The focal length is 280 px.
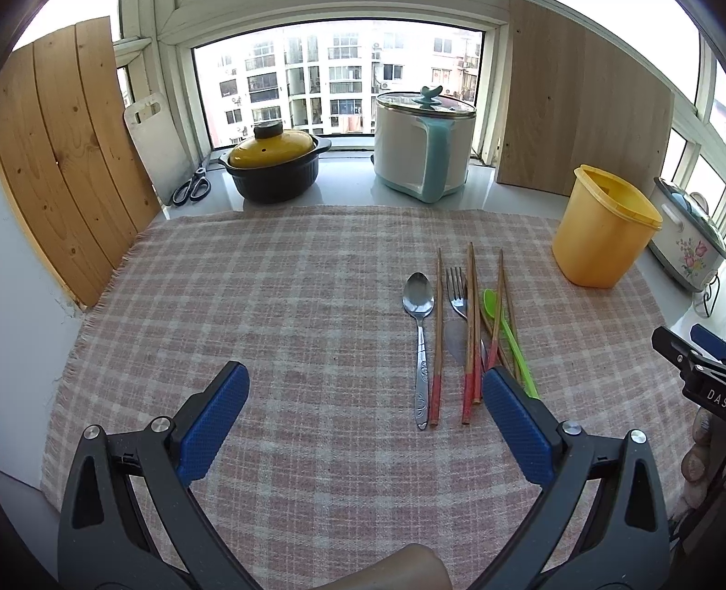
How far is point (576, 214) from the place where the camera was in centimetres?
27.9

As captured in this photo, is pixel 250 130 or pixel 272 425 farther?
pixel 250 130

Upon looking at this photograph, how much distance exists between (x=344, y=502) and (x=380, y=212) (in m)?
0.369

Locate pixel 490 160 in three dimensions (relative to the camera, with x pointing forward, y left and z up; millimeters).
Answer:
(536, -286, 300)

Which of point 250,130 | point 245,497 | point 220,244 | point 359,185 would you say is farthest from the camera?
point 250,130

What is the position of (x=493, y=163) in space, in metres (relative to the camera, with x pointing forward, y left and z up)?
(0.548, -0.300, 0.300)

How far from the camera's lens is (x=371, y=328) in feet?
0.922

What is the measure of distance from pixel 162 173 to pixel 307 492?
0.591 m

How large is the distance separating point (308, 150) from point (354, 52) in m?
0.274

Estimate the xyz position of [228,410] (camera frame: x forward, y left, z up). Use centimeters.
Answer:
(8.6, 4.8, -4.1)

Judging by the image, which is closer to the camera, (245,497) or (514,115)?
(245,497)

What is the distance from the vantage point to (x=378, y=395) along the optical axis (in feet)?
0.778

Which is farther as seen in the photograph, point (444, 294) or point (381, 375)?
point (444, 294)

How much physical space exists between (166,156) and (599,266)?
78.0 cm

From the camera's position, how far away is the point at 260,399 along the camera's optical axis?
23.1cm

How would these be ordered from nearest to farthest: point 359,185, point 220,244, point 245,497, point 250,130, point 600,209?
point 245,497 < point 600,209 < point 220,244 < point 359,185 < point 250,130

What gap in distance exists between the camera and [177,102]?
405 mm

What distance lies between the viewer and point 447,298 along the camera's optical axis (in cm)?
30.6

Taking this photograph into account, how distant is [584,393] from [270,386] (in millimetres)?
323

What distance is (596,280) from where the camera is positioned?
0.967ft

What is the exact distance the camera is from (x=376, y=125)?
401mm

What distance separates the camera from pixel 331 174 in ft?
1.620

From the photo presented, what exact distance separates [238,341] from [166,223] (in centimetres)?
31.9
